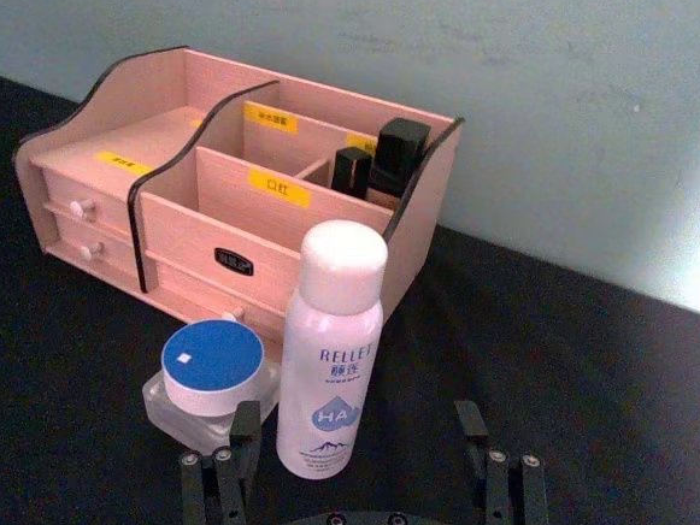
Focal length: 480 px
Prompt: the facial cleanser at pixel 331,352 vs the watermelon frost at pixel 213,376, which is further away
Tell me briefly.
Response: It would be the watermelon frost.

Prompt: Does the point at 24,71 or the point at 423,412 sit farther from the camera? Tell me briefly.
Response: The point at 24,71 is deeper.

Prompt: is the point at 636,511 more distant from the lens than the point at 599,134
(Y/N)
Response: N

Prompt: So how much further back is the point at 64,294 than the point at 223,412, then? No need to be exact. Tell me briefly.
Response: It's 109 mm deeper.

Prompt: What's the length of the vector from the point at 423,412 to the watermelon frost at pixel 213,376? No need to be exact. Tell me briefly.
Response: ~139 mm

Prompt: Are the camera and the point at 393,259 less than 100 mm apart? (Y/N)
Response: N

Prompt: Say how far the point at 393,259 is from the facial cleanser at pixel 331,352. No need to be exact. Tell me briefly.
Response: Approximately 128 mm.

